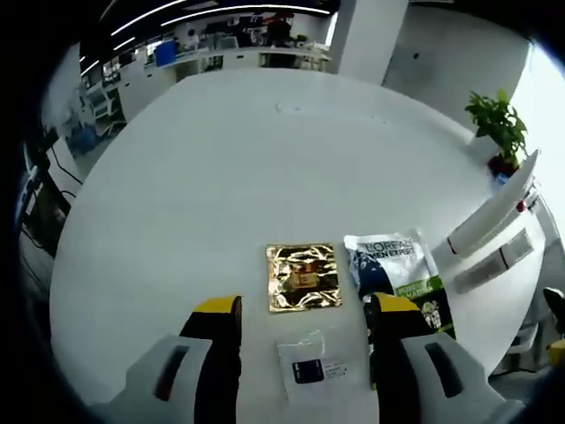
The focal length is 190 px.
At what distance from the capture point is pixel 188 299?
131mm

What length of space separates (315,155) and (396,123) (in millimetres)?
350

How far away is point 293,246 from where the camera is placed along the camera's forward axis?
0.580ft

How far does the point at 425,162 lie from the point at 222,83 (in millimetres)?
649

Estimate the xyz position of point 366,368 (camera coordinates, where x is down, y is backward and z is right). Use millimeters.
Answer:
(132, -115, 57)

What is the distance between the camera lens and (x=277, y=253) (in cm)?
17.1

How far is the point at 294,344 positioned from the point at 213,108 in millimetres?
454

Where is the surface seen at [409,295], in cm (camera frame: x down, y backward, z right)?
(7.9, -15.5, 10.9)

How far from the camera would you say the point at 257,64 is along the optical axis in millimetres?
1481

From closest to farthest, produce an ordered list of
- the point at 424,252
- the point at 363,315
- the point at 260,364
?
the point at 260,364, the point at 363,315, the point at 424,252

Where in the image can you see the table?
(221, 159)

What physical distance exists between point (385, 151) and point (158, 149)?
1.358 ft

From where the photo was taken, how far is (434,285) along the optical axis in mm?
163

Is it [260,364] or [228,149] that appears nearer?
[260,364]

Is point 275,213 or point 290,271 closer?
point 290,271

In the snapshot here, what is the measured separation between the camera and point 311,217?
0.199m

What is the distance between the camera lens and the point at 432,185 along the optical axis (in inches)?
11.11

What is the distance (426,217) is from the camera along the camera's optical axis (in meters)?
0.229
